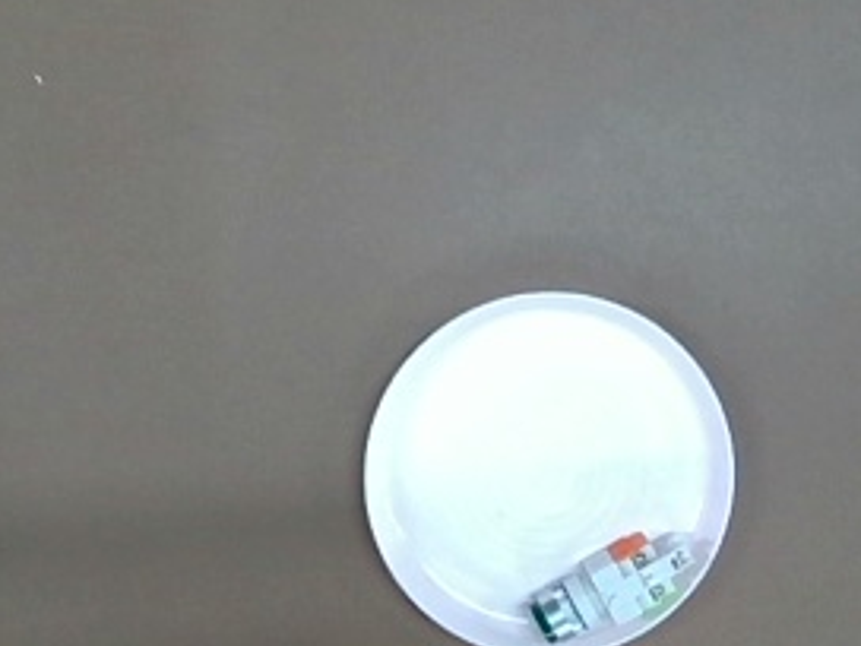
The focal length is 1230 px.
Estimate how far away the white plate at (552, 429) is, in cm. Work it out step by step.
Real span ≈ 18.6 cm
Opposite edges: (365, 476), (732, 476)
Apparent span = 732 - 365 = 367 px
Depth = focal length × real span / apparent span = 1230 × 18.6 / 367 = 62.3 cm
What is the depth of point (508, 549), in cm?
63.3
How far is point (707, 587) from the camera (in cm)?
63.8
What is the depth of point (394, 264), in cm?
62.2
